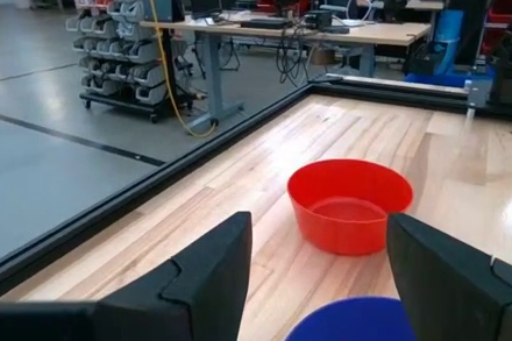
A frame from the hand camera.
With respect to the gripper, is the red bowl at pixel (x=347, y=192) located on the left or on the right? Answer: Right.
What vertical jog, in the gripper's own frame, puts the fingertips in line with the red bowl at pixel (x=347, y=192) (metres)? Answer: Down 0.115 metres.
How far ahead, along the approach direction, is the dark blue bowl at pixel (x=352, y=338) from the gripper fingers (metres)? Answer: About 0.092 metres.
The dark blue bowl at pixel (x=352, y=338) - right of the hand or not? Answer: Yep.
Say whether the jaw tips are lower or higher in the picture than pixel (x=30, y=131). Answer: Lower.
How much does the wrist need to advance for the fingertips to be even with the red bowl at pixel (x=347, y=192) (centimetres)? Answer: About 28.8 centimetres.
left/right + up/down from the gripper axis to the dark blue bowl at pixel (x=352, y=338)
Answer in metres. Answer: Right 0.031 metres / down 0.130 metres.
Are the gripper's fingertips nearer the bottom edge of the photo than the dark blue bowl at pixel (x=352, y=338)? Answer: Nope.
